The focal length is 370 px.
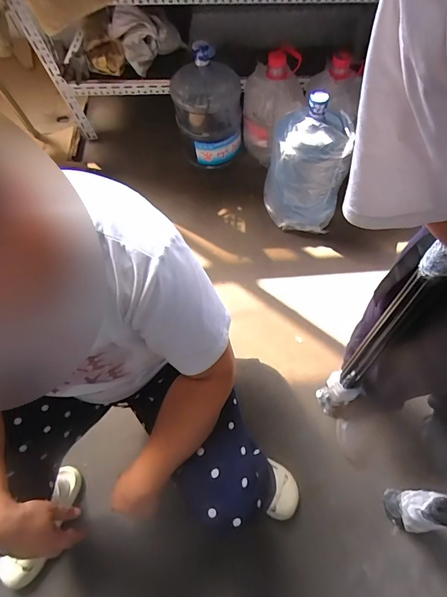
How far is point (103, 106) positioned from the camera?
1659 millimetres

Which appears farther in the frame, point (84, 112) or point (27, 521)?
point (84, 112)

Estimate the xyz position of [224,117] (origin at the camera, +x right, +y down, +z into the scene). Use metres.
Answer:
(0.004, -0.669, 1.308)

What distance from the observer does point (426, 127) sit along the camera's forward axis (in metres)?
0.185

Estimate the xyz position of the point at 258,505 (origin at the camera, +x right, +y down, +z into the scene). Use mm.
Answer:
(60, 335, 639)

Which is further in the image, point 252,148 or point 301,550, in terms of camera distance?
point 252,148

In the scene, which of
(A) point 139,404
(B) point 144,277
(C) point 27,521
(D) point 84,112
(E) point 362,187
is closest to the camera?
(E) point 362,187

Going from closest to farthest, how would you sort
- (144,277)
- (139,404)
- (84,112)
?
(144,277) → (139,404) → (84,112)

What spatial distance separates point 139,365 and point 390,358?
1.588 ft

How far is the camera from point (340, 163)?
1111 millimetres

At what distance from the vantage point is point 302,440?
1.042 m

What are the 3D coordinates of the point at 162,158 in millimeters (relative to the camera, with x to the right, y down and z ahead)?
(-282, -666, 1718)

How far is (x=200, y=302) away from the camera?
569mm

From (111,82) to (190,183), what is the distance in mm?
533

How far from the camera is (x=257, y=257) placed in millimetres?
1344

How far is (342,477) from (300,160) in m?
0.914

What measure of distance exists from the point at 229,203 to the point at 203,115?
1.141 feet

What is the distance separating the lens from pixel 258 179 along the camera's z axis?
1.488 meters

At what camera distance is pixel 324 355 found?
1181 millimetres

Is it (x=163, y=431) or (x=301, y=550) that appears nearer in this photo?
(x=163, y=431)

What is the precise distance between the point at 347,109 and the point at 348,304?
2.382 feet

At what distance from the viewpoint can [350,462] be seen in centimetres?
102.4

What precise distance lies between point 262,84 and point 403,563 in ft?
4.826
